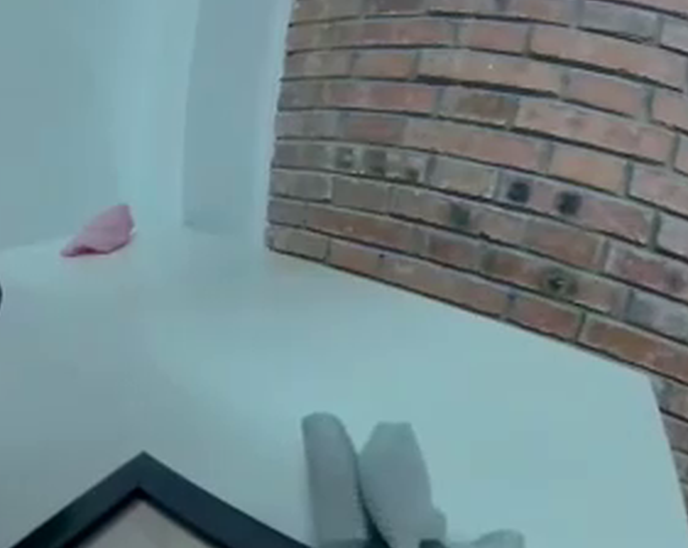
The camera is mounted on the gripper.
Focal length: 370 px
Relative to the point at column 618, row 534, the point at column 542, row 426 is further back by 8.4 centimetres.
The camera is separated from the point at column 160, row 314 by 31.0 centimetres.
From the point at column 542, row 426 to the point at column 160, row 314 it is 31.3 centimetres.
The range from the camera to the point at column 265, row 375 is 23.3 centimetres.
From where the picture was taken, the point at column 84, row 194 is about 66.1 centimetres away.
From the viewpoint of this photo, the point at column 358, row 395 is 22.0 centimetres away.
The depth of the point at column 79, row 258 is 45.5 centimetres.
